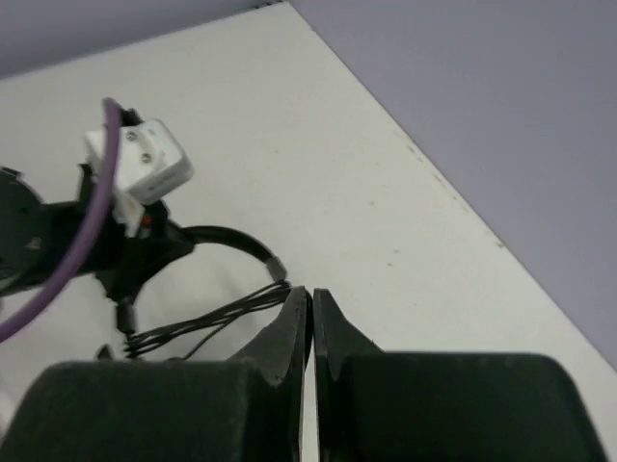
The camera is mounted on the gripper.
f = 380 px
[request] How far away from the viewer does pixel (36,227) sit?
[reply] 21 cm
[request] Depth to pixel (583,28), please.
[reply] 43 cm
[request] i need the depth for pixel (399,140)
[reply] 71 cm
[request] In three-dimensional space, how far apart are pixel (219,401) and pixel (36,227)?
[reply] 23 cm
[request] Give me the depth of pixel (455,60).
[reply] 57 cm
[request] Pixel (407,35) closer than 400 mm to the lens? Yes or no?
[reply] no
